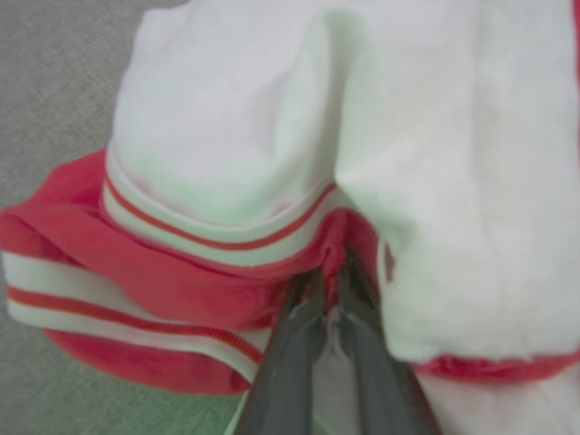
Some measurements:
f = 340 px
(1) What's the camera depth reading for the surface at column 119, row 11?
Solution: The surface at column 119, row 11 sits about 16.9cm away.
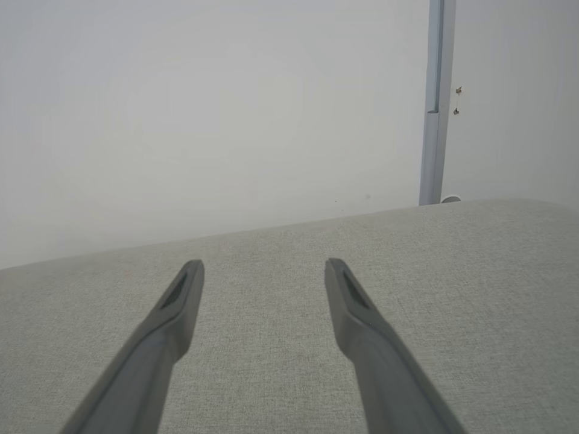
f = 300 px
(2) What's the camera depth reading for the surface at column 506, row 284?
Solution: The surface at column 506, row 284 sits about 29.7cm away.
